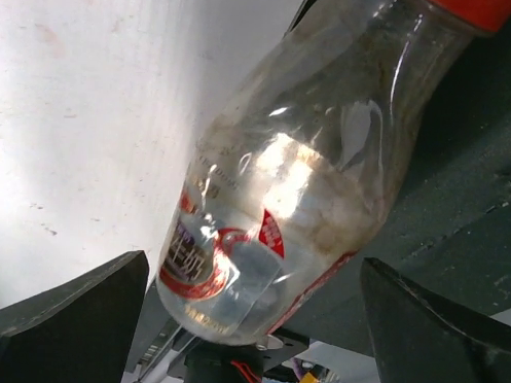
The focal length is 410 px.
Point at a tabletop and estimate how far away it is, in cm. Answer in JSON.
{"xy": [63, 90], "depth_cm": 14.4}
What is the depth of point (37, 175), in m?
0.190
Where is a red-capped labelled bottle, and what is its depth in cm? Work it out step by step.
Location: (288, 172)
Opposite edges: (249, 73), (404, 173)
Apparent size = √((404 - 249)² + (173 - 73)²) = 184 px
Actual size ≈ 5.0 cm
Distance from the camera = focal length × actual size / apparent size = 410 × 5.0 / 184 = 11.1 cm
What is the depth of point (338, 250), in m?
0.121
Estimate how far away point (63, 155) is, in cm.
17.5
